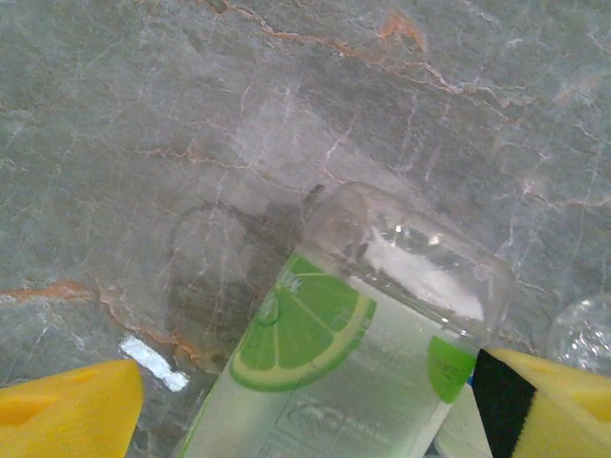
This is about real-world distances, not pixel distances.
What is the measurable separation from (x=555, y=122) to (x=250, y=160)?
12.3cm

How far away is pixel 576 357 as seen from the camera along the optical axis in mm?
149

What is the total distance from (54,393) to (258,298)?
0.254ft

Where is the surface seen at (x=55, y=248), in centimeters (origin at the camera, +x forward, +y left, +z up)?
(13.9, 9.2, -0.7)

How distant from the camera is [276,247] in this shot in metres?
0.144

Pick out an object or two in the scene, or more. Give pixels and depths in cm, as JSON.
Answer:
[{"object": "lime-slice label", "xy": [353, 363], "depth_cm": 9.4}]

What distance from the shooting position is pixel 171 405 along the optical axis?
0.141 metres

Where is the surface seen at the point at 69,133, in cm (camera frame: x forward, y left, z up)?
(14.0, 8.7, 3.6)

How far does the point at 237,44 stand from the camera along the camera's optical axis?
5.63 inches

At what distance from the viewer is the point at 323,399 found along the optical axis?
94mm

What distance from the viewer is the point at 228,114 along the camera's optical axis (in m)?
0.143

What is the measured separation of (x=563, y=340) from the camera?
149 mm

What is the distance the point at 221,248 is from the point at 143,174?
0.041 m

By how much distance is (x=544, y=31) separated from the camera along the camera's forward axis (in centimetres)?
14.9
